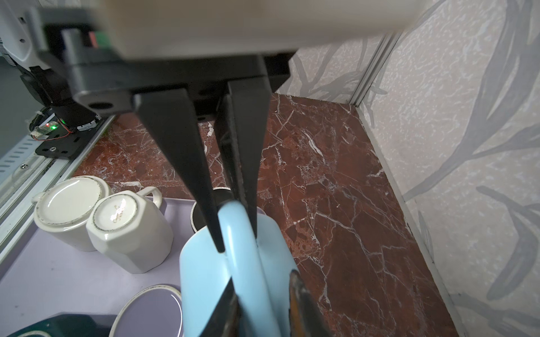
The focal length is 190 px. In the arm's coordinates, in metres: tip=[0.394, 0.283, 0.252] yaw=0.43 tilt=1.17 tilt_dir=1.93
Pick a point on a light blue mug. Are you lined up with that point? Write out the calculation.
Light blue mug: at (257, 261)
Going straight down, the gripper lands at: (238, 318)
Gap right in the image ≈ -0.007 m, ignoring height (the point only appears right of the landing spot because of the viewpoint)
Gap up in the image ≈ -0.001 m
Image right, in the arm's axes = (cos(yaw), sin(yaw)) = (cos(0.43), sin(0.43)) = (0.909, 0.417)
Image up, in the arm's axes = (-sin(yaw), cos(yaw)) = (-0.417, 0.909)
Move = gap right · image right + gap up · image up = -0.007 · (0.909, 0.417) + (-0.001) · (-0.417, 0.909) = (-0.006, -0.004) m
Target = tip + move = (0.394, 0.283) + (-0.006, -0.004) = (0.388, 0.279) m
Distance to move = √((-0.006)² + (-0.004)²) = 0.007 m
Lined up (within 0.02 m)? 0.007 < 0.02, so yes
